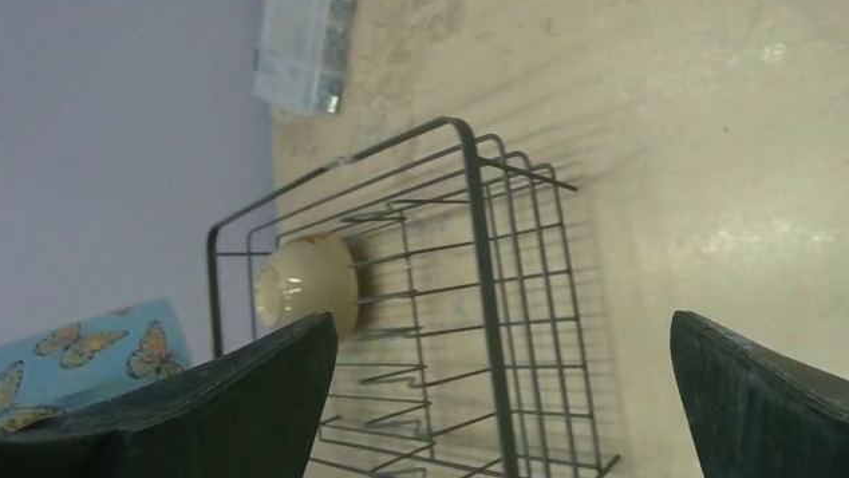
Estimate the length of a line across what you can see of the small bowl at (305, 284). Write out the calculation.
Actual span ≈ 9.8 cm
Edge pixels: (255, 281), (356, 287)
Apparent span = sqrt((356 - 255)^2 + (287 - 281)^2) = 101 px
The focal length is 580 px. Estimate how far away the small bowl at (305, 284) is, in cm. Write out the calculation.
Depth = focal length * actual span / apparent span = 580 * 9.8 / 101 = 56.3 cm
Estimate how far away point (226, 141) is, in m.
0.74
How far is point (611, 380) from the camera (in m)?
0.38
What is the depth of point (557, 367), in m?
0.38
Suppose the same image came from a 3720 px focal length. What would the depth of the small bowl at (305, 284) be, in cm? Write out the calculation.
Depth = focal length * actual span / apparent span = 3720 * 9.8 / 101 = 361.0 cm
